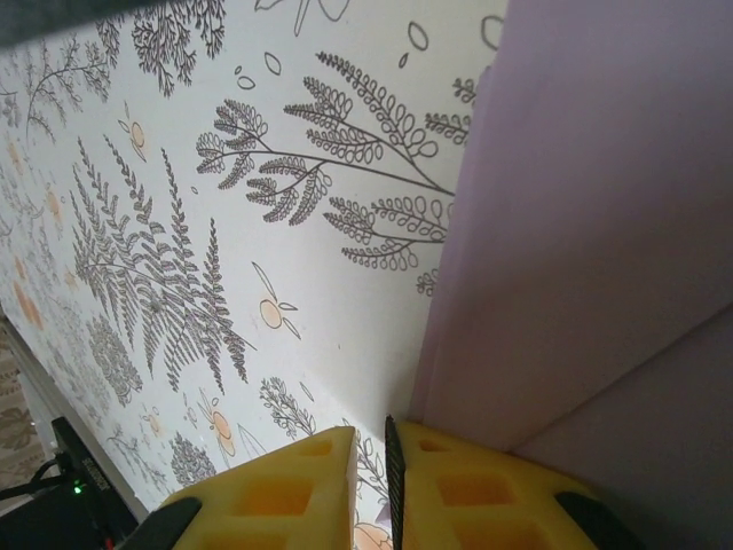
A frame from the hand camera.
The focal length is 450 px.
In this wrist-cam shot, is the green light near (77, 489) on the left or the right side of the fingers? From what I can see, left.
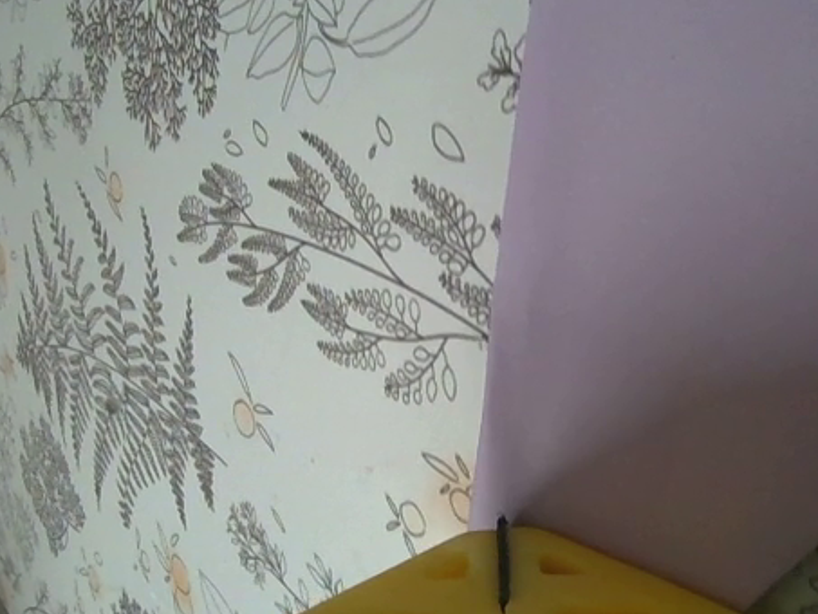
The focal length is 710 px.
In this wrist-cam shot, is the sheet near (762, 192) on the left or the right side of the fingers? From what I can see, right.
